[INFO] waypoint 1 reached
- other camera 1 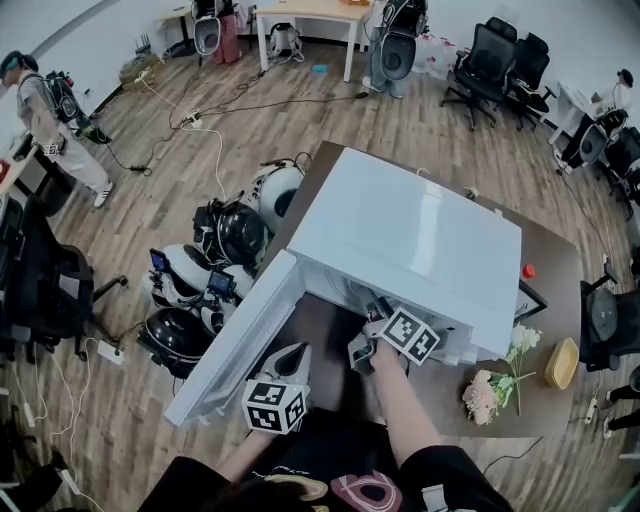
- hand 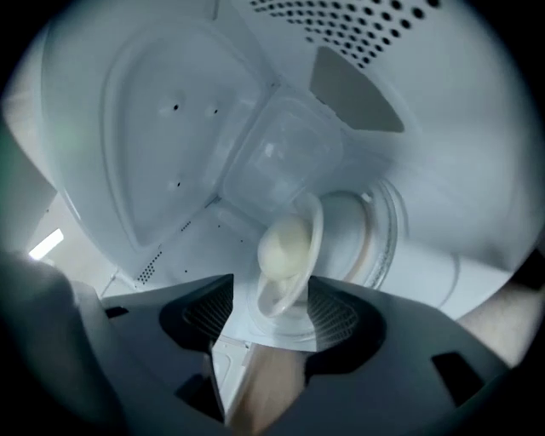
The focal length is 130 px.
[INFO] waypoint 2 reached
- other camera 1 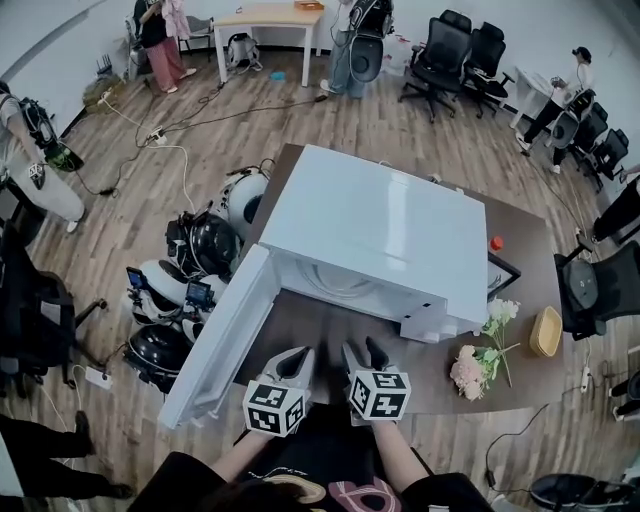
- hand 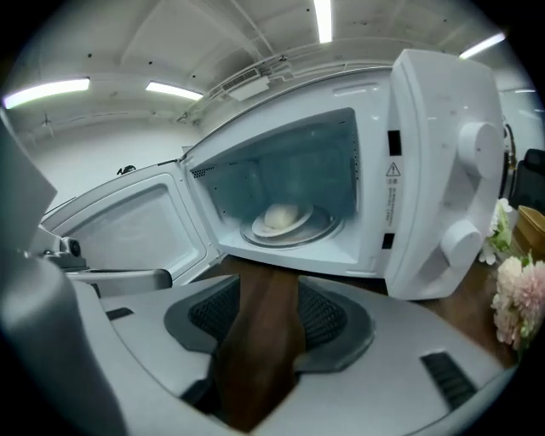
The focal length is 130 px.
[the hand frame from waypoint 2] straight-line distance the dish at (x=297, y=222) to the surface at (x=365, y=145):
18.3cm
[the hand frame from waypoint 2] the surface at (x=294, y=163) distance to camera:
39.9cm
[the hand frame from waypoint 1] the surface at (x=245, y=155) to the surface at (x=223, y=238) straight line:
19.0cm
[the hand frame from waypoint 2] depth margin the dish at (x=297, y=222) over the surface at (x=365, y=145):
16.1cm
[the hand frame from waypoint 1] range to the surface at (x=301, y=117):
20.2cm
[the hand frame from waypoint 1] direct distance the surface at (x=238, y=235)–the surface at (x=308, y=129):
27.8cm
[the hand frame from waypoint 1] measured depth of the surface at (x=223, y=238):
27.9cm
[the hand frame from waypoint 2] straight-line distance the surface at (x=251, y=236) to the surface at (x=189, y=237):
13.7cm
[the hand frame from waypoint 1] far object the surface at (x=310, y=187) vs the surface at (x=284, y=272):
The surface at (x=310, y=187)
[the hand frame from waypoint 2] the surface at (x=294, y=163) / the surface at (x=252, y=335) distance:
43.3cm
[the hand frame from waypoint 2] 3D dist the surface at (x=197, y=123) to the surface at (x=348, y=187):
473.6cm
